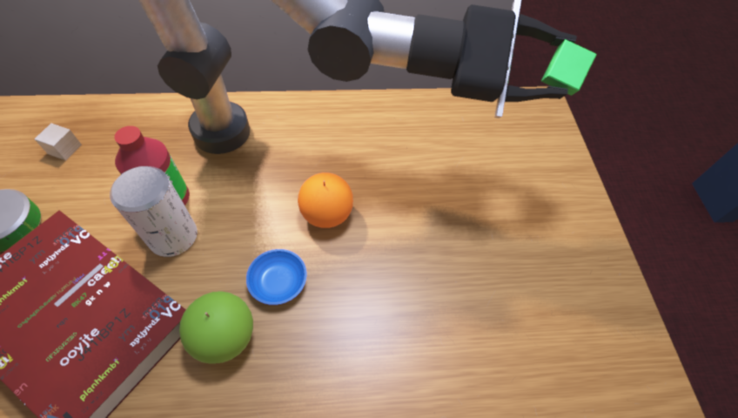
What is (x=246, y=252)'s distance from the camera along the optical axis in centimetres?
60.0

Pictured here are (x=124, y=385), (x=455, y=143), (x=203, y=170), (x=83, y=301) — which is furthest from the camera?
(x=455, y=143)

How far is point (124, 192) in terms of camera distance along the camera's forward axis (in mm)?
500

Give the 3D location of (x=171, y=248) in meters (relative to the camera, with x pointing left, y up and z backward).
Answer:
(0.260, -0.052, -0.572)

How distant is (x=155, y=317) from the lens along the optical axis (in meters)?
0.512

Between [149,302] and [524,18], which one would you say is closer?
[524,18]

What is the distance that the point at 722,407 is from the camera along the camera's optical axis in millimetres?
1411

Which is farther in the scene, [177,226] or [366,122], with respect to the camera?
[366,122]

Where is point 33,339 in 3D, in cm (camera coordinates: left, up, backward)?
(38.2, -14.8, -49.4)

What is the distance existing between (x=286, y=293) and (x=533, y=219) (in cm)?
37.4

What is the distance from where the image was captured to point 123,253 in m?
0.591

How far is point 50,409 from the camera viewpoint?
0.456 meters

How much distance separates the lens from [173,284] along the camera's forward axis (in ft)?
1.872

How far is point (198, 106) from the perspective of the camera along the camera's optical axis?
62.7cm

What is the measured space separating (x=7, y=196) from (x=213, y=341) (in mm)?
385

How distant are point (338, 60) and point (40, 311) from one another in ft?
1.489

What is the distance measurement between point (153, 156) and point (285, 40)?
2.074 ft
